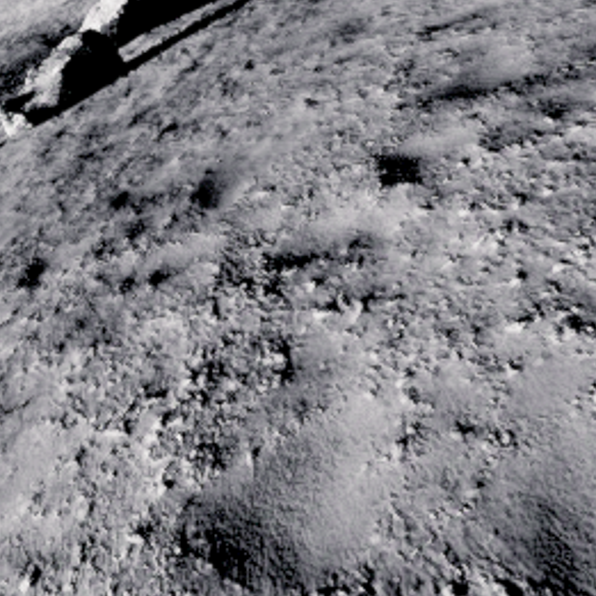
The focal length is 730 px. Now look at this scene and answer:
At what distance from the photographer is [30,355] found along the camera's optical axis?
20.2ft

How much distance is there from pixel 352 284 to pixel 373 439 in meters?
1.30

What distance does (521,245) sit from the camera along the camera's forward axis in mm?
3776

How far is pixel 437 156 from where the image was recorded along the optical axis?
16.9 ft

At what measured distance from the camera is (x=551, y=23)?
20.0 feet

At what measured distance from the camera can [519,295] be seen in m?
3.47

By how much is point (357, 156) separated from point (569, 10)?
248 cm

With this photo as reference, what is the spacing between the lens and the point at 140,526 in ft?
12.3

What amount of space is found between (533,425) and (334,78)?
6.22 m

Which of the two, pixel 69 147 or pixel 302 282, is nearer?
pixel 302 282

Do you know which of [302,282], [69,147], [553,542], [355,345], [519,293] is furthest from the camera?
[69,147]

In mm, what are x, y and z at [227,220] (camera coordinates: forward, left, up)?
(6302, 527, 676)

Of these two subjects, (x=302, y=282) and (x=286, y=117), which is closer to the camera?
(x=302, y=282)

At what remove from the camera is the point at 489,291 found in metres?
3.63

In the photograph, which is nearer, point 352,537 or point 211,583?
point 352,537

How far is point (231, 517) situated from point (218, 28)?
15.4 metres

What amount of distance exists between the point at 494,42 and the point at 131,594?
209 inches

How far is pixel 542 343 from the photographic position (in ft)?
10.3

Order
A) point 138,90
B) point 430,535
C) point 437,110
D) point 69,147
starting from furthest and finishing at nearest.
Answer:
point 138,90 > point 69,147 > point 437,110 > point 430,535

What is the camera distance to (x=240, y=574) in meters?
3.15

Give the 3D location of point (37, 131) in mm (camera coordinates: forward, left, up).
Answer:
(17308, 5461, 3779)

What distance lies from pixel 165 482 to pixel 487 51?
4609mm

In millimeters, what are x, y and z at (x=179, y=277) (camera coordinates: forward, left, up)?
(5863, 824, 194)
